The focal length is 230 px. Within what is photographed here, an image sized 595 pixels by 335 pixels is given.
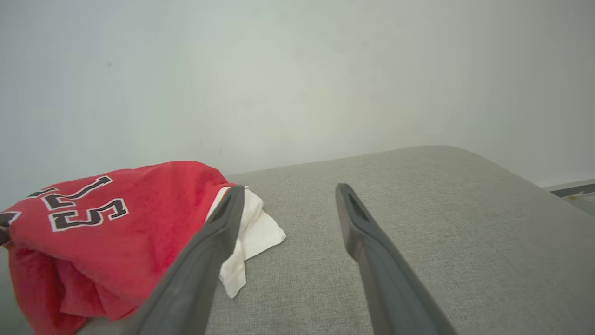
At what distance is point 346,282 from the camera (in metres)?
0.205

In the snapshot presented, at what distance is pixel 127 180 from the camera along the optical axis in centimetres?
23.6

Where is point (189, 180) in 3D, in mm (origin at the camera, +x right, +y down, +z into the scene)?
(-124, 15, 269)

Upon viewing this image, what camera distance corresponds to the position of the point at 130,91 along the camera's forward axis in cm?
51.9

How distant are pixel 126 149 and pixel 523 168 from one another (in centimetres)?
115.3

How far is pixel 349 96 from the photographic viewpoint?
55.3cm

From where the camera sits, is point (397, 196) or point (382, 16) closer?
point (397, 196)

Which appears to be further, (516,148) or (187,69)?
(516,148)

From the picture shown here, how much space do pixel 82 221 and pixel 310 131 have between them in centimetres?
47.7

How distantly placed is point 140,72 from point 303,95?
37.2 centimetres

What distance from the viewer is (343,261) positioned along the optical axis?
0.737 feet

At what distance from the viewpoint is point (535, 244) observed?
0.215 m

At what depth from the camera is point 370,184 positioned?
1.121ft

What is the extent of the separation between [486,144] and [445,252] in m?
0.593

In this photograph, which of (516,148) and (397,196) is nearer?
(397,196)

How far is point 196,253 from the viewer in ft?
0.240

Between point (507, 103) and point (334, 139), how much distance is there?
470 mm

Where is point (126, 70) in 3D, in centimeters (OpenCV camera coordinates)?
(-37.8, -21.9, 49.9)

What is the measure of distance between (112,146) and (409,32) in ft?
2.528

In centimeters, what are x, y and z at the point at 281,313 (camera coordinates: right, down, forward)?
(-1.1, 12.2, 19.0)

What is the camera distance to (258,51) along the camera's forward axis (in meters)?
0.499

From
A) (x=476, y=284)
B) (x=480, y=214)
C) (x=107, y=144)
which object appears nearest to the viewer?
(x=476, y=284)

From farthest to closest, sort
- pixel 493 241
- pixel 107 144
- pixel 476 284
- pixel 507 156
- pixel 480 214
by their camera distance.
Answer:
pixel 507 156 > pixel 107 144 > pixel 480 214 > pixel 493 241 > pixel 476 284
